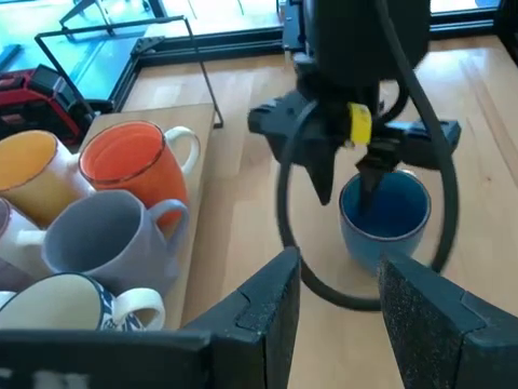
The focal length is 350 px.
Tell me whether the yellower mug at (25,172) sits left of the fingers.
Yes
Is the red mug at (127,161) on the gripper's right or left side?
Left
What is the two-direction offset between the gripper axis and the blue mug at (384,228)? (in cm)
Right by 7.8 centimetres / down by 11.2 centimetres
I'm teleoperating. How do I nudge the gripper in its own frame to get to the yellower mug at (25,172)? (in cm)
Left by 31.5 centimetres / down by 4.6 centimetres / forward by 26.4 centimetres
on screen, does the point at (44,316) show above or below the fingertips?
Below
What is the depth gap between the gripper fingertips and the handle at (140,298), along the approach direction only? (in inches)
About 4.9 inches
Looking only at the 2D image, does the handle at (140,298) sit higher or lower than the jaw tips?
Lower
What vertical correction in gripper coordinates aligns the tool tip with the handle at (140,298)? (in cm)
Down by 10.7 centimetres
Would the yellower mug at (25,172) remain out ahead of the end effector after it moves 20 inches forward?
No
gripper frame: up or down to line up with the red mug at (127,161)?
Down
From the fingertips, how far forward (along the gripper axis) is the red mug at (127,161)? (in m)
About 0.268 metres
